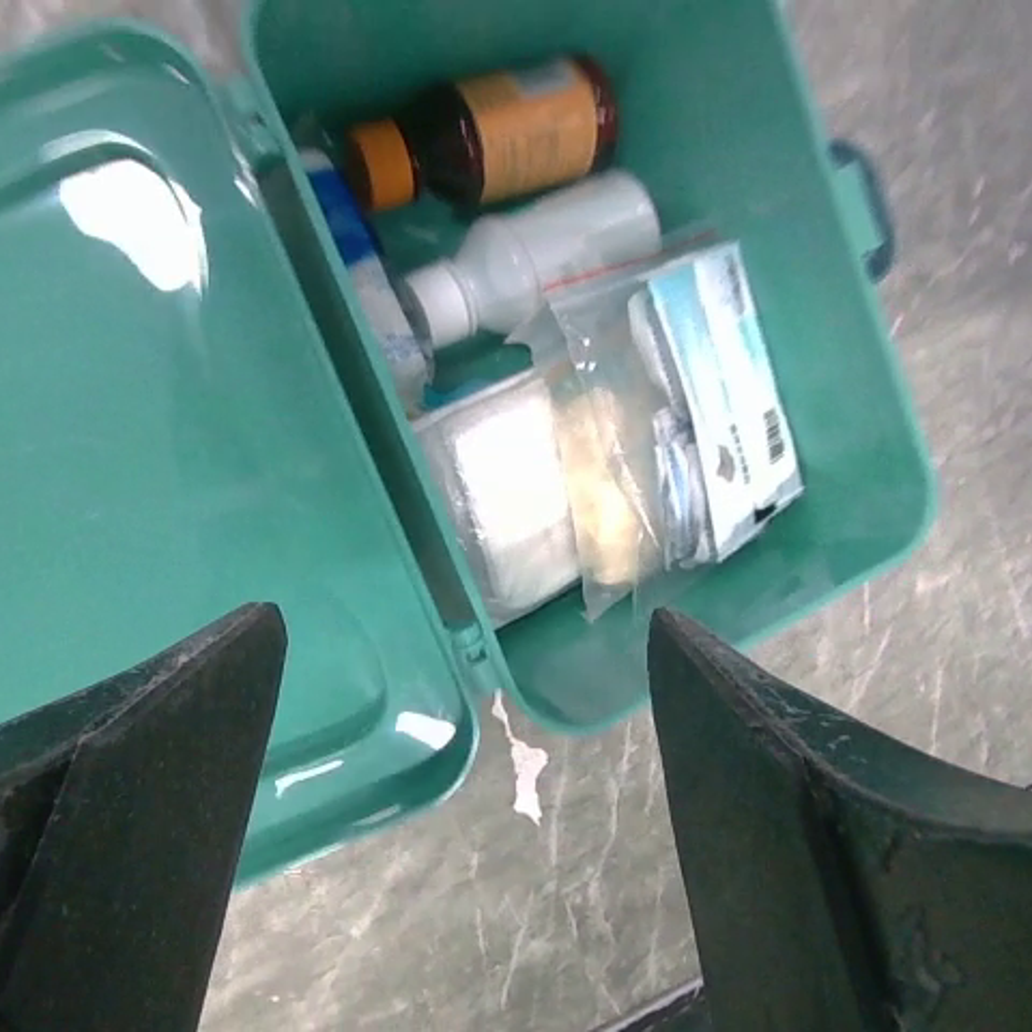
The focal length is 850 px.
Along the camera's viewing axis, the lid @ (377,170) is 29 cm out.
